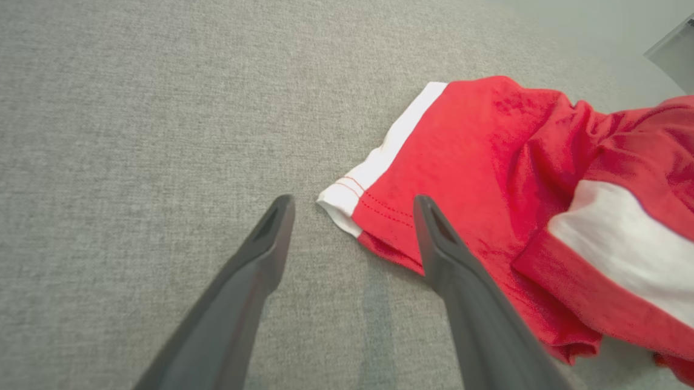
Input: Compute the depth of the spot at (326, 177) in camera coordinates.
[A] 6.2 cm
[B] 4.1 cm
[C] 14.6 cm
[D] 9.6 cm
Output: [C]
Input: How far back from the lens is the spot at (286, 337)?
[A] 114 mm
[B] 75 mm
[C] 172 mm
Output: [A]
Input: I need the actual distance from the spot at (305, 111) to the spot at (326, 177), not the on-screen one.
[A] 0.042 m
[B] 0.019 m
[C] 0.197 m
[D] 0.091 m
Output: [A]
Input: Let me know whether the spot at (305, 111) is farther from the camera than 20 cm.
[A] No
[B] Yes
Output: [A]
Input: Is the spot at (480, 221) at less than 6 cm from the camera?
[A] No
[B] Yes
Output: [A]
